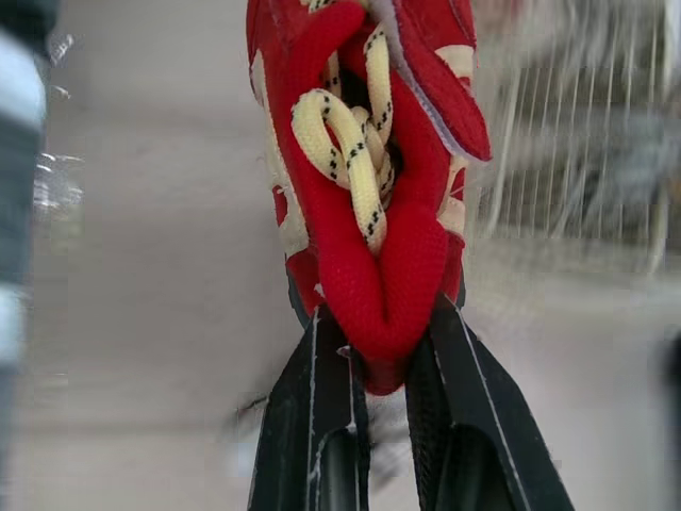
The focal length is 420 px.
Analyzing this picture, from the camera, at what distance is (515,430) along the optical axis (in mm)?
60

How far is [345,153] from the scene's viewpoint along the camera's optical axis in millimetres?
77

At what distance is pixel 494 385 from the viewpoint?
2.56 inches

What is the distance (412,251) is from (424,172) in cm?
2.1

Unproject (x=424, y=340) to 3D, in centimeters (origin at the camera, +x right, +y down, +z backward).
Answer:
(1.4, 1.4, -7.1)

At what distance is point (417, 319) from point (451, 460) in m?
0.022

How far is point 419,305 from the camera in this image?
70mm

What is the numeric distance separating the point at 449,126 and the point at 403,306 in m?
0.043

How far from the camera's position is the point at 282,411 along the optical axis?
0.064m

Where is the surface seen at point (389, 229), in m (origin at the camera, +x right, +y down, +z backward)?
(0.009, -0.005, -0.076)

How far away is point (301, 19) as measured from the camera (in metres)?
0.087

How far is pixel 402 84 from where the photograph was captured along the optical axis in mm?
87

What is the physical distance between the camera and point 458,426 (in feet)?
0.198

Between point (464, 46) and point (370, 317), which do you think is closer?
point (370, 317)

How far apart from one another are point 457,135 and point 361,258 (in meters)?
0.039

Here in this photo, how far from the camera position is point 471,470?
6.2 centimetres

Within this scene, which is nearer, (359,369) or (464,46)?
(359,369)

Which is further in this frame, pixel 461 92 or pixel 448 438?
pixel 461 92

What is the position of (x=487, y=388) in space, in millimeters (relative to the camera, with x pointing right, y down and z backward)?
(23, 20, -64)
